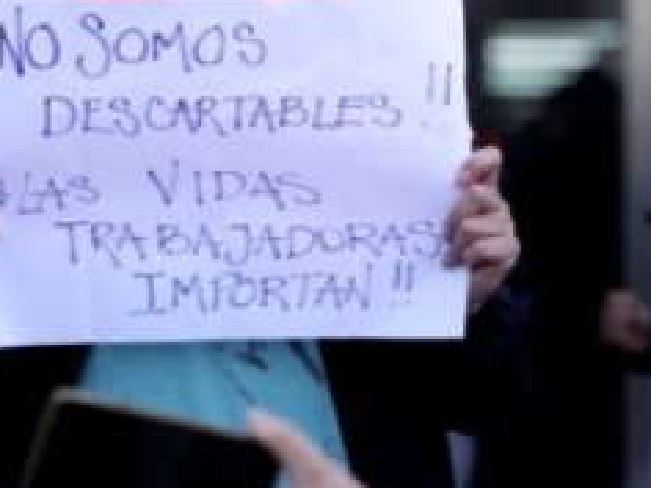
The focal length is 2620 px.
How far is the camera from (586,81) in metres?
7.10

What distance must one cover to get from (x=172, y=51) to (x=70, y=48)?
0.12 meters

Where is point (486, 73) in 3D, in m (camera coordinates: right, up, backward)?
(0.43, 0.46, -7.03)

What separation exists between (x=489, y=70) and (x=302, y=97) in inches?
163

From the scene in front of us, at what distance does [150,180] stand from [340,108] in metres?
0.24

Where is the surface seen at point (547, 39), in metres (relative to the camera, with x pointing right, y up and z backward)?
(0.62, 0.57, -7.25)

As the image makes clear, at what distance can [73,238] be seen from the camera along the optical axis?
302 cm

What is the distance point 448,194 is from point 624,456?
4.04 metres

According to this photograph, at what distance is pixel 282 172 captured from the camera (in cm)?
305

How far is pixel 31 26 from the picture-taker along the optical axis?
3.04 metres

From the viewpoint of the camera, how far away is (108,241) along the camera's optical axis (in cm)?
303

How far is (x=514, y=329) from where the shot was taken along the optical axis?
320 cm

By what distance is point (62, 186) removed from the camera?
9.92 feet

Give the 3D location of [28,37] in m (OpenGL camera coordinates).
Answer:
(-0.34, 0.24, -3.04)

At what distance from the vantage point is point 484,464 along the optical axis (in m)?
6.63

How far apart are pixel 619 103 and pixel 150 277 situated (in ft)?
13.7

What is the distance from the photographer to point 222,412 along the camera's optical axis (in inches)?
115

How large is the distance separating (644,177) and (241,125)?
3.96 m
